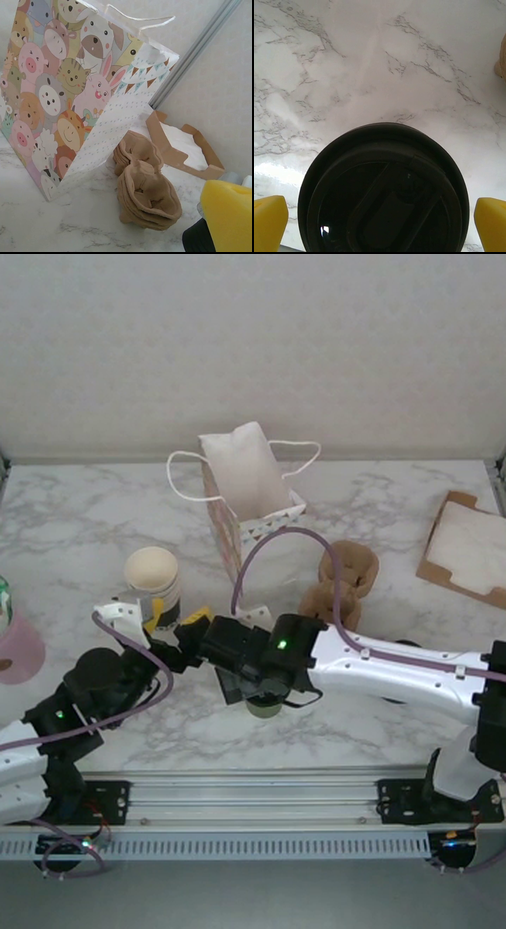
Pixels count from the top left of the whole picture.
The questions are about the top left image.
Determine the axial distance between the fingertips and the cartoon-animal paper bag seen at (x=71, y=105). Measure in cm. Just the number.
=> 17.4
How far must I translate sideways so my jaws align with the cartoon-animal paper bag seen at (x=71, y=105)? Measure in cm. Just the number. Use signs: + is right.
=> -3.7
